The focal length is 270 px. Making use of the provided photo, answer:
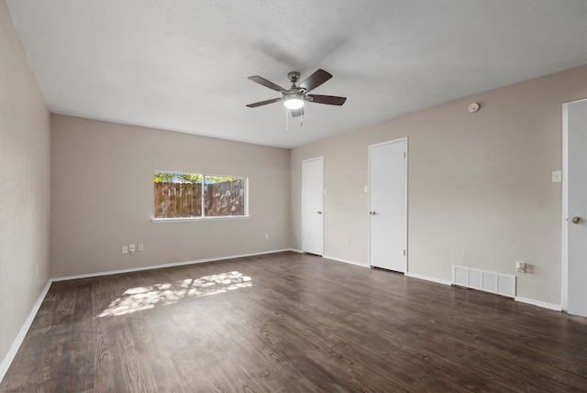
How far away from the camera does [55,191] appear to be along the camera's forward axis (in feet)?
13.3

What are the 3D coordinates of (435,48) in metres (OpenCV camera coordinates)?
(1.26, -1.32, 2.41)

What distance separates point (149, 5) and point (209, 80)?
1129mm

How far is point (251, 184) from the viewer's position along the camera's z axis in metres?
6.11

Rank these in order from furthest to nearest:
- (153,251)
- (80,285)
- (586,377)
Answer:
(153,251) → (80,285) → (586,377)

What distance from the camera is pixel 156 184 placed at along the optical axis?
4969 mm

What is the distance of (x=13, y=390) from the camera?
169 cm

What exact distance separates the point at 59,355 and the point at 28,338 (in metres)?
0.54

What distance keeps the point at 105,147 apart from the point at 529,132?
5912mm

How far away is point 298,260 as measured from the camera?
18.0 feet

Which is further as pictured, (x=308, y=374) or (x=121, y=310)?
(x=121, y=310)

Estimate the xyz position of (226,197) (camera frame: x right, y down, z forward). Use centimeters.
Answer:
(-146, 2, 588)

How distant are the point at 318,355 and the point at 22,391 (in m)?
1.90

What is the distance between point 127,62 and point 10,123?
1.08 meters

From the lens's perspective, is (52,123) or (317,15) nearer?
(317,15)

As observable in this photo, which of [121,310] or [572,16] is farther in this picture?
[121,310]

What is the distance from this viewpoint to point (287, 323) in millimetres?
2602

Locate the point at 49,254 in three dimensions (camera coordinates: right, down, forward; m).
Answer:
(-3.57, 0.85, 3.98)

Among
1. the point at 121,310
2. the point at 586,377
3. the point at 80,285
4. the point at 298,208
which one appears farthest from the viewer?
the point at 298,208

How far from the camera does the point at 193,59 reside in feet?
8.39

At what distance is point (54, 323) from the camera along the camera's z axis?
2619 mm

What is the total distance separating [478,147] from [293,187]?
3.92 metres

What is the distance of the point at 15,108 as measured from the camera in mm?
2176
